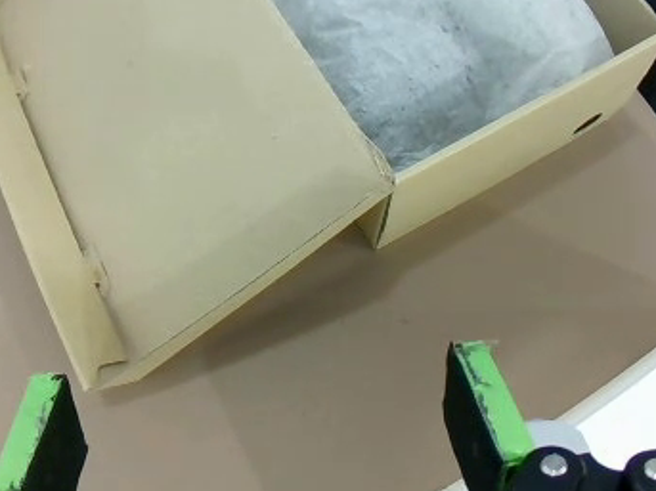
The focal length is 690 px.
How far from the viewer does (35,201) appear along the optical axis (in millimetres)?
443

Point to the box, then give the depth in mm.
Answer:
(500, 142), 377 mm

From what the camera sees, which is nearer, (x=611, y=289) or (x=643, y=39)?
(x=643, y=39)

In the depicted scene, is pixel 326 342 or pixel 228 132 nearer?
pixel 228 132

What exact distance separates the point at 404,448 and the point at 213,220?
18.5cm

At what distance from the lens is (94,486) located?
410 mm

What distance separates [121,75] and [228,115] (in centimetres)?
9.8

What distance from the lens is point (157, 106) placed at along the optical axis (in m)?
0.417

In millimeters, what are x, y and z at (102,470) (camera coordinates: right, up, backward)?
(-142, -148, -413)

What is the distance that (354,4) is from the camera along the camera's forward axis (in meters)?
0.383

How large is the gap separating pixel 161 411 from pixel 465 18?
1.006 feet

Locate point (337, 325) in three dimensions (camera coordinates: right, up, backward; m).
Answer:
(0.006, -0.052, -0.445)

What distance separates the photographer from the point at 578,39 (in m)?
0.370

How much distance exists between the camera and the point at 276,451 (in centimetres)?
42.1

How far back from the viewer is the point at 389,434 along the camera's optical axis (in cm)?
42.5

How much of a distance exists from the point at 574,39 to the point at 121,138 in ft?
0.955

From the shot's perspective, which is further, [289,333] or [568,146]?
[568,146]

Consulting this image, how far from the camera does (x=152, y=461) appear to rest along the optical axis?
0.417 m
